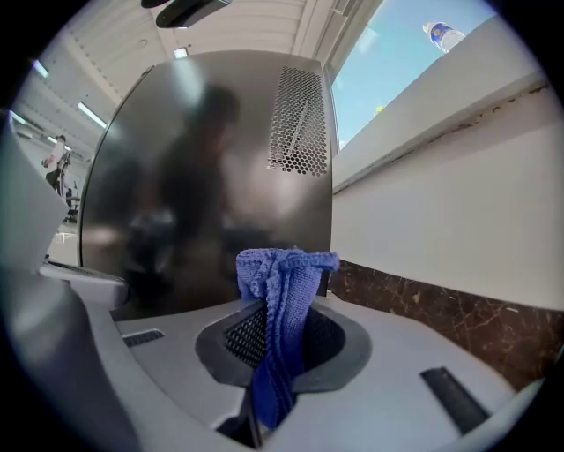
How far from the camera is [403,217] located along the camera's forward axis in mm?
177

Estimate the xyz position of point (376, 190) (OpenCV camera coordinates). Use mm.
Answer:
(188, -75, 240)

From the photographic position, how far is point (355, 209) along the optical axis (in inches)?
12.27

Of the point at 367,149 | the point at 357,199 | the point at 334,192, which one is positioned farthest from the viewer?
the point at 334,192

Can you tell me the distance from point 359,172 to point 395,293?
0.816 feet

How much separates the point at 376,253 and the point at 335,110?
1511 millimetres

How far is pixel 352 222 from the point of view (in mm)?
319

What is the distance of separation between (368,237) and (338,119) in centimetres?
135.2

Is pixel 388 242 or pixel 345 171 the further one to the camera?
pixel 345 171

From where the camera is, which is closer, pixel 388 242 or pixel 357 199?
pixel 388 242

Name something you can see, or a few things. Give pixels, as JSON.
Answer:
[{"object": "perforated vent", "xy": [298, 118]}, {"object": "dark marble skirting", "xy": [423, 309]}]

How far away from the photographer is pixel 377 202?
0.779 ft

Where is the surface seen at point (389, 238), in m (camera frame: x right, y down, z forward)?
(0.185, 0.022, 0.201)

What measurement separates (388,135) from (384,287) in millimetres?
261

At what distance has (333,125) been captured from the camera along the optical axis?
3.383 feet

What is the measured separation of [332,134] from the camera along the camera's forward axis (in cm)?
102.2

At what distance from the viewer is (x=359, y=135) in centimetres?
24.3

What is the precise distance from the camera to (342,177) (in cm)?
32.5
